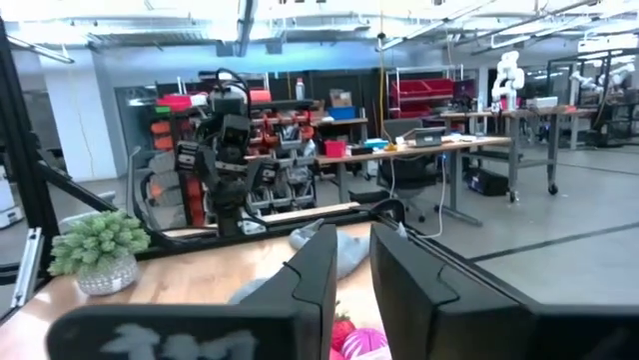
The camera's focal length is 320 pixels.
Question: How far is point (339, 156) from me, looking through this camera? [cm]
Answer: 247.1 centimetres

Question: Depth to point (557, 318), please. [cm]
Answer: 3.4 centimetres

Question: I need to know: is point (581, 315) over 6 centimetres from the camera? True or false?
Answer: false

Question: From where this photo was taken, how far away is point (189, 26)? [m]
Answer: 4.505 metres

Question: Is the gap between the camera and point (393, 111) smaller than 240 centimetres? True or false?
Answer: false

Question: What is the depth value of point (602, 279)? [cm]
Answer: 196.3 centimetres

